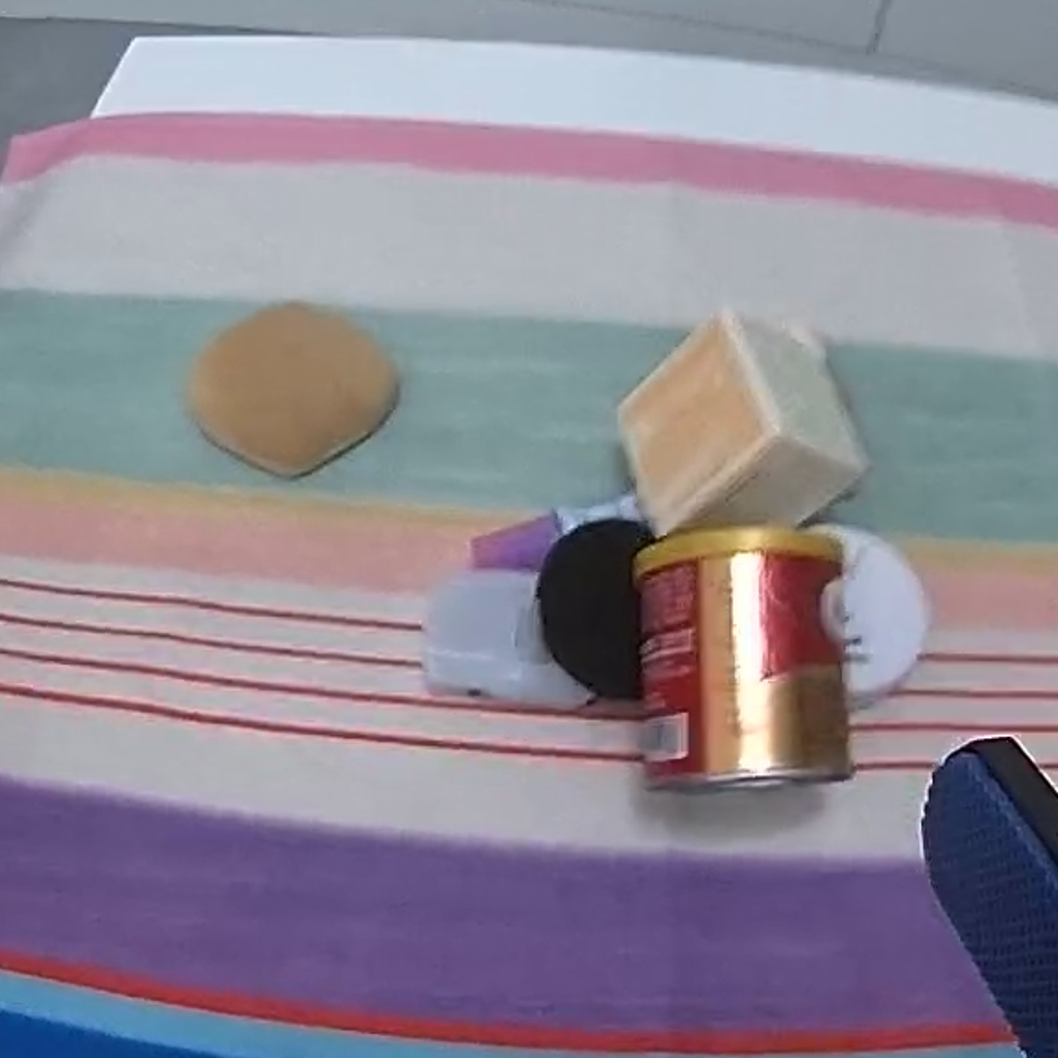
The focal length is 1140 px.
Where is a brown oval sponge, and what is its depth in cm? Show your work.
Position in the image: (290, 388)
Opposite edges: (207, 437), (371, 338)
Span in pixels = √((371 - 207)² + (437 - 338)²) = 192 px
Physical span ≈ 6.5 cm
Depth = focal length × physical span / span in pixels = 1140 × 6.5 / 192 = 38.6 cm
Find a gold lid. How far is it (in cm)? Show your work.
Position in the image: (700, 540)
Opposite edges: (636, 556), (835, 539)
Span in pixels = √((835 - 636)² + (556 - 539)²) = 200 px
Physical span ≈ 5.1 cm
Depth = focal length × physical span / span in pixels = 1140 × 5.1 / 200 = 29.1 cm
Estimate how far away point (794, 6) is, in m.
1.157
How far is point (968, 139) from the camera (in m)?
0.484
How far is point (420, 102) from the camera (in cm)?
49.5
